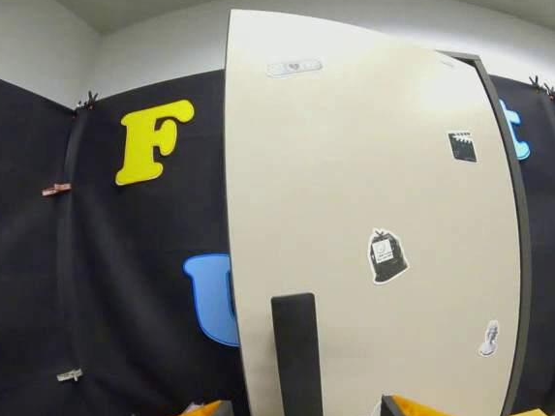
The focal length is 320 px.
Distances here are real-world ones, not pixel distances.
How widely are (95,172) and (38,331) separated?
0.635 meters

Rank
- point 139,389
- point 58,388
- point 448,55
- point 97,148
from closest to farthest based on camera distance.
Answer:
1. point 448,55
2. point 58,388
3. point 139,389
4. point 97,148

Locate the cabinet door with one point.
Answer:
(373, 277)

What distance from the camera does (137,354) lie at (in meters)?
0.868

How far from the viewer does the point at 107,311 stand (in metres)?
0.894

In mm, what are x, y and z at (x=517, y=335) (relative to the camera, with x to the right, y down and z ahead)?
(317, 174, 296)

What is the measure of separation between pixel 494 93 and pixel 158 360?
45.10 inches

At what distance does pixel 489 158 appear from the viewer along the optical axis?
341mm

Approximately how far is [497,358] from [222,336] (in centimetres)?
75.5

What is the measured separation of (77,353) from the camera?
823mm

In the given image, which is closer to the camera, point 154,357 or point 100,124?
point 154,357

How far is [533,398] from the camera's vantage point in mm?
690

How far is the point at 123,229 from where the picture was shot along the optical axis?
95.3 centimetres

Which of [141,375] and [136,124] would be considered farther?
[136,124]

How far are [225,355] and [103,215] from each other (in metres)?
0.662

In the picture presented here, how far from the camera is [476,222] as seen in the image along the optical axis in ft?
1.062

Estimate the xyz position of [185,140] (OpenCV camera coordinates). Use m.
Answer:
(-0.299, -0.262, 0.997)

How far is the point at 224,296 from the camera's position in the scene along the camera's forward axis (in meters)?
0.885
